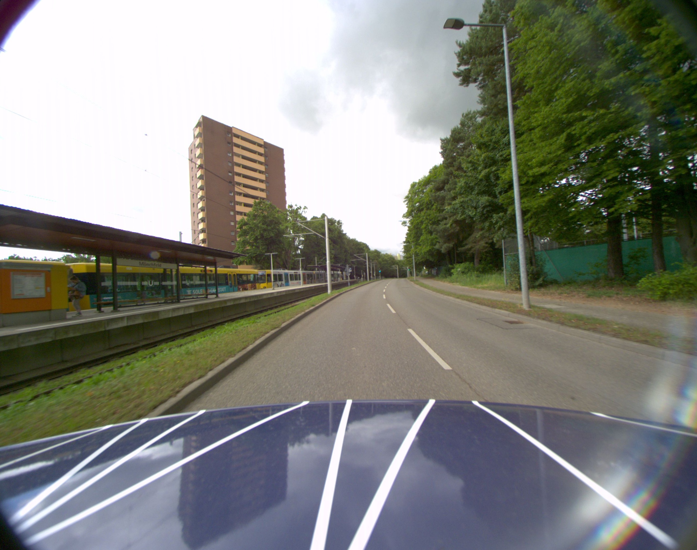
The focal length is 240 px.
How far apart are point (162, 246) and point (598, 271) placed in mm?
21703

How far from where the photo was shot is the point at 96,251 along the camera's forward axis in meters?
9.99

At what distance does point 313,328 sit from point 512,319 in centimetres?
634

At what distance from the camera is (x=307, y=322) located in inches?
356

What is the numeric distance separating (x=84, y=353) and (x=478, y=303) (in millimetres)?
14512

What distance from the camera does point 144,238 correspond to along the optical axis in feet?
33.3

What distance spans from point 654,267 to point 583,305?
158 inches

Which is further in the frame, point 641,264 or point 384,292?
point 384,292

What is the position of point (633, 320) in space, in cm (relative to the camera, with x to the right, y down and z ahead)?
(733, 111, 633)

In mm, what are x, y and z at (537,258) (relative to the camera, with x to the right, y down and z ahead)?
(9846, -1014, 12841)

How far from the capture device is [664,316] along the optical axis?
6.42 meters

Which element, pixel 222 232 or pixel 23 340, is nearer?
pixel 23 340

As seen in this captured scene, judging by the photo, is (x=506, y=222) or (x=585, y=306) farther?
(x=506, y=222)

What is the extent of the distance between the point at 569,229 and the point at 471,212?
4221 mm

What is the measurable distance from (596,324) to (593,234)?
6548cm

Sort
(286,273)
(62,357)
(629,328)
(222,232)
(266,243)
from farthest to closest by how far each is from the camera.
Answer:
(222,232), (266,243), (286,273), (62,357), (629,328)

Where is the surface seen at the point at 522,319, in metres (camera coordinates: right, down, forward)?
(5.20, 1.26, 7.40)

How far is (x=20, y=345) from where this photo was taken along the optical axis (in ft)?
18.8

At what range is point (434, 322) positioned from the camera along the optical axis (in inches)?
320

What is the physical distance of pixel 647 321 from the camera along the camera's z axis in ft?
19.9

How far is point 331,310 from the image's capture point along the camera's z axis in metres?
12.2

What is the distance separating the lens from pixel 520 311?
8.37 metres

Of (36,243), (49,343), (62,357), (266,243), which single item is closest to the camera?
(49,343)
